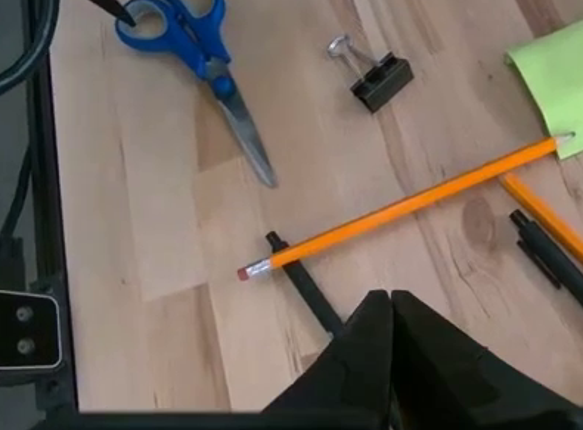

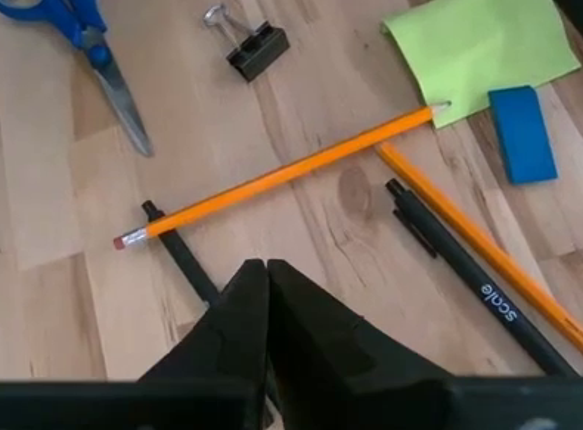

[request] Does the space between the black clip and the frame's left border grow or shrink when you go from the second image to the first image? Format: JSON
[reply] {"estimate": "grow"}
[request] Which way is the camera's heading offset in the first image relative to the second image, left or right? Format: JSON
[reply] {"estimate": "left"}
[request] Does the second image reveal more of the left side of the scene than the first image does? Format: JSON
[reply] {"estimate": "no"}
